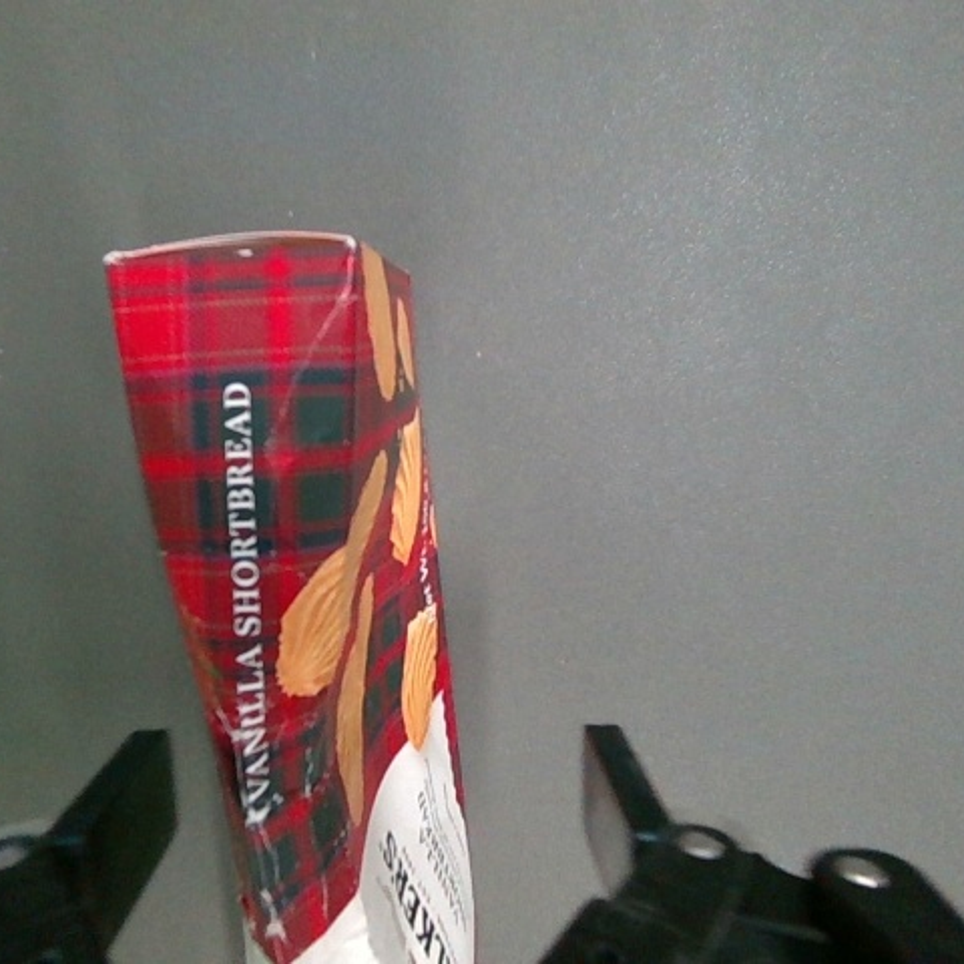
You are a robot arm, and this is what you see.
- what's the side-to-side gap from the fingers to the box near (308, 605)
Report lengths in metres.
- 0.008 m left
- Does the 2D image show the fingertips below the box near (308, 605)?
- yes
